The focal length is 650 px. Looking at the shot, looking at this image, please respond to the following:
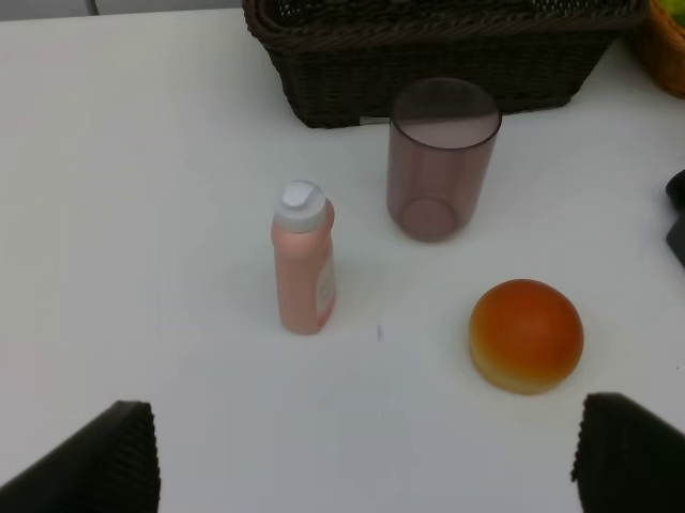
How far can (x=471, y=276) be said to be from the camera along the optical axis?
0.449 meters

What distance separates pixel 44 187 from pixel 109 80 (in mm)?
125

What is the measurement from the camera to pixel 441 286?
44.3 centimetres

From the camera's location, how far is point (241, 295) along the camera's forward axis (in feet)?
1.426

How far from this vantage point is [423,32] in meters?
0.452

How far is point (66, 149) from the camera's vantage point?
0.508m

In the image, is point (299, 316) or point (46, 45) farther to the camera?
point (46, 45)

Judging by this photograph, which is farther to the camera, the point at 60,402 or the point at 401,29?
the point at 401,29

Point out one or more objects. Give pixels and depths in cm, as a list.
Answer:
- pink bottle (305, 262): 35.2 cm

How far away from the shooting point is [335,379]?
1.313 ft

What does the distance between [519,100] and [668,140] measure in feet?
0.413

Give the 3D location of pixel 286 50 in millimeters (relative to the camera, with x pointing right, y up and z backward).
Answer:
(-43, 145, -450)

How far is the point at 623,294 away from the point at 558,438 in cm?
12.1

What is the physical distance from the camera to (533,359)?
36.8cm

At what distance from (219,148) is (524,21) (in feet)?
0.803

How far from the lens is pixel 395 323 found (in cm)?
42.5

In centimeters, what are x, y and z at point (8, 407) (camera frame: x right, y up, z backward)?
(-19.9, -8.6, -38.3)

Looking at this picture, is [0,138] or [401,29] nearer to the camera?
[401,29]
